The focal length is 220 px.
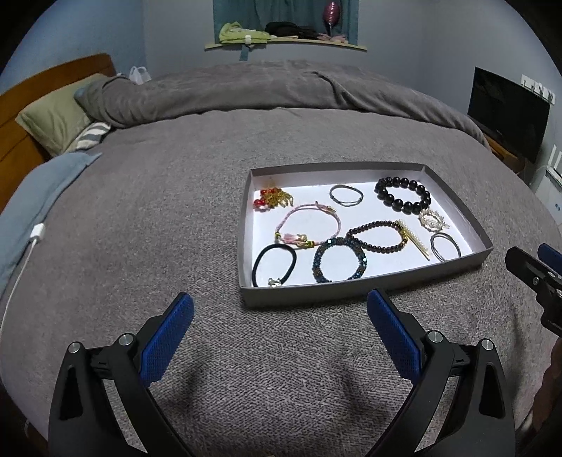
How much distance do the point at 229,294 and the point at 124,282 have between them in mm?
133

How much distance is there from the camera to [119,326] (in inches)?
6.32

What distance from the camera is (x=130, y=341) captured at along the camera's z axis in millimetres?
61

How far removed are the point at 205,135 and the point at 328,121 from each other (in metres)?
0.334

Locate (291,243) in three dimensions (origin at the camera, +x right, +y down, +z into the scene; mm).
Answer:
(11, 13, 236)

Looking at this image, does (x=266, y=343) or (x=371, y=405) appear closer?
(x=371, y=405)

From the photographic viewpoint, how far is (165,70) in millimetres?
1520

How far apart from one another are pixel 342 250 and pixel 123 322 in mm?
247

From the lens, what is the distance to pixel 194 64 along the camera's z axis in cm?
155.5

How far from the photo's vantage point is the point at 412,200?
0.918 ft

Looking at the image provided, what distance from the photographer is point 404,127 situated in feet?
1.747

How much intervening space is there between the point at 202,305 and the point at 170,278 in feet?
0.176

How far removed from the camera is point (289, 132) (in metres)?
0.475

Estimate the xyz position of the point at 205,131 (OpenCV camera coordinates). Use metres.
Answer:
(-0.203, -0.269, 0.510)

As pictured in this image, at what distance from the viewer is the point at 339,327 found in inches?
6.52

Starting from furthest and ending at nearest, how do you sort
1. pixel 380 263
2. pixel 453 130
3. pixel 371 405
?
pixel 453 130 → pixel 380 263 → pixel 371 405

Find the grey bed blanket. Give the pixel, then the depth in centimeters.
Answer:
[141, 211], 28.7 centimeters

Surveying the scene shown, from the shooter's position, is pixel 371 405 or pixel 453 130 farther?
pixel 453 130
